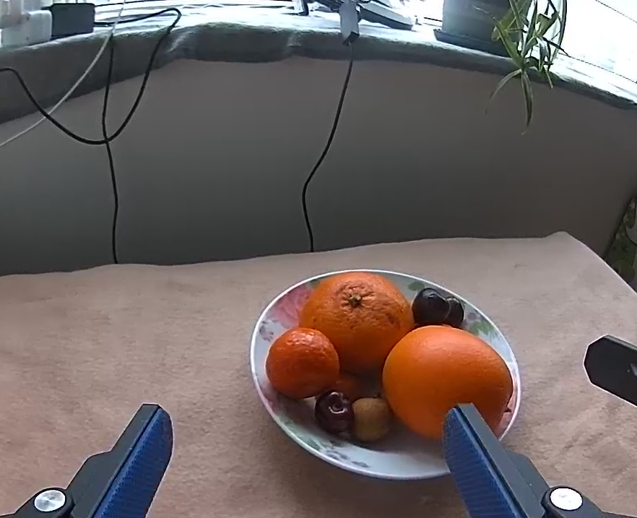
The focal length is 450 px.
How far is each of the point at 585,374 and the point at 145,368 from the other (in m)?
0.344

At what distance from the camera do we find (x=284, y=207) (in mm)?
539

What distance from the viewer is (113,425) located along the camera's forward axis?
240 mm

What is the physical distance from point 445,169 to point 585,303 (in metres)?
0.269

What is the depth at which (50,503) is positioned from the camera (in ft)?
0.210

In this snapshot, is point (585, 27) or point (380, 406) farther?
point (585, 27)

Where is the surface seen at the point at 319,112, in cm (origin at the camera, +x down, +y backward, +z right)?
(-16.8, -48.9, 0.2)

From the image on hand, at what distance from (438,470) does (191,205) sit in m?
0.401

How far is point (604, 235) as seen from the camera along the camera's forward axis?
0.790 meters

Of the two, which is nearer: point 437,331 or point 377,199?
point 437,331

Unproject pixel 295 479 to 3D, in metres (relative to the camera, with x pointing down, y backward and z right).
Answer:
(0.123, -0.227, -0.012)

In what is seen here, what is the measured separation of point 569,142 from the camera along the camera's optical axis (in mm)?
624

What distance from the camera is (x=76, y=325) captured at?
303mm

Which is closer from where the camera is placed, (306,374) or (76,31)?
(306,374)

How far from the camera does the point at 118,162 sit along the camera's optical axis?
447 millimetres

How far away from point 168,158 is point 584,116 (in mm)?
625

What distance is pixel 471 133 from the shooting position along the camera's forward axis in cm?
56.5
